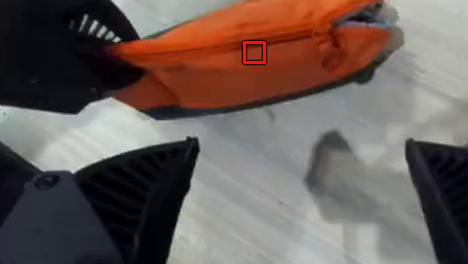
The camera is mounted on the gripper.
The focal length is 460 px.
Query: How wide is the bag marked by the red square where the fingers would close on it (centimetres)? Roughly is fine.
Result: approximately 8 centimeters
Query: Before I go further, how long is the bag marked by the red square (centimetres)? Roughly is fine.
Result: approximately 20 centimeters
